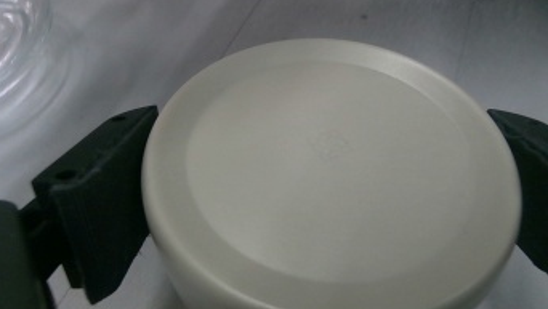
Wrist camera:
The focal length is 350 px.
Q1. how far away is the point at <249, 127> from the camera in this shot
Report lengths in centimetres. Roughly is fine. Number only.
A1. 8

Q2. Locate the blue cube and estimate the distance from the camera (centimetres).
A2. blue cube not found

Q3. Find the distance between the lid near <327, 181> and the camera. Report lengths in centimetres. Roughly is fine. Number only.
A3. 7

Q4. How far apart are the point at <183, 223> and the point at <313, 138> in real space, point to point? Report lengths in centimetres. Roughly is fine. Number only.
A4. 3

